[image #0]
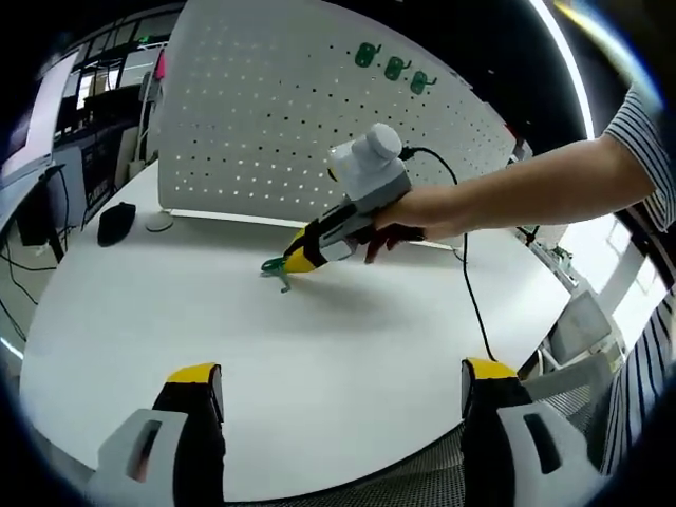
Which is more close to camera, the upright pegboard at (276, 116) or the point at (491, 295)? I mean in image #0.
the upright pegboard at (276, 116)
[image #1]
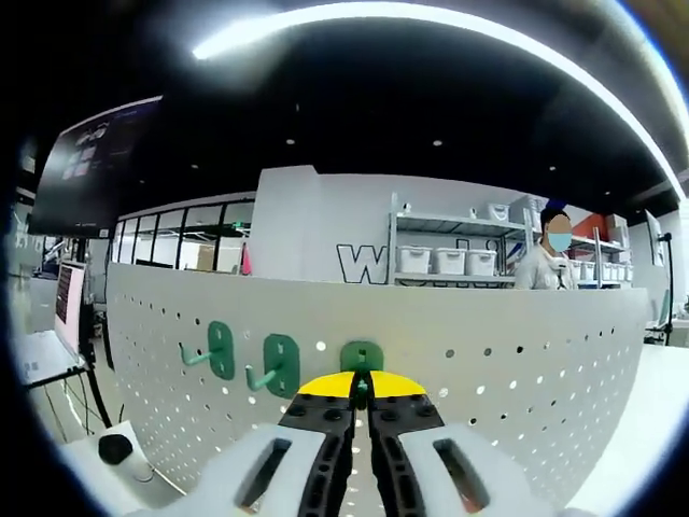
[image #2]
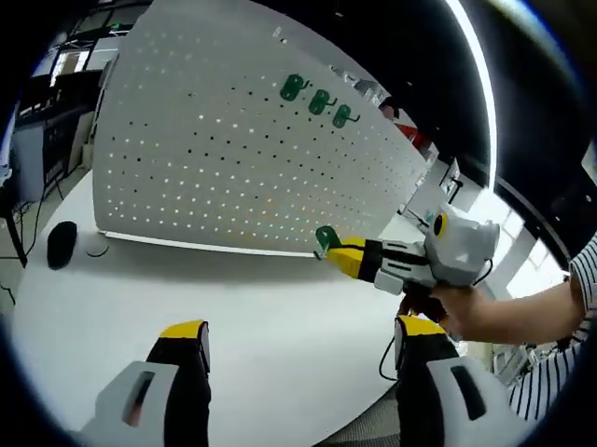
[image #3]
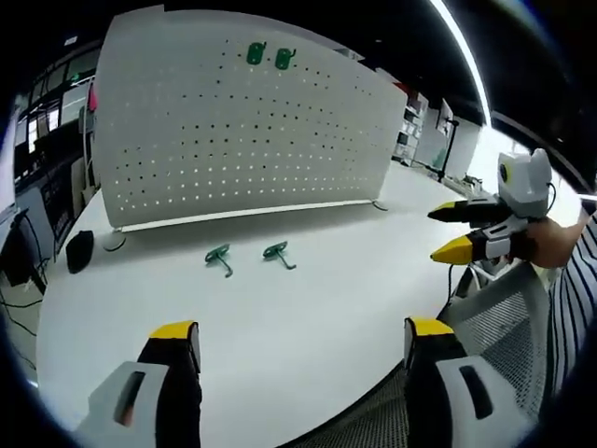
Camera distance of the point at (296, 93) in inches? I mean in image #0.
9.7 inches
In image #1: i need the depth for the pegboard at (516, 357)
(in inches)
4.4 inches
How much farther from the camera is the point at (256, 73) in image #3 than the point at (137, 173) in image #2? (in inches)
1.4 inches
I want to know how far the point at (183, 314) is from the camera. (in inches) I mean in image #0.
7.3 inches
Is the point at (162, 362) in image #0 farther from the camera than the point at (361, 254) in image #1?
no
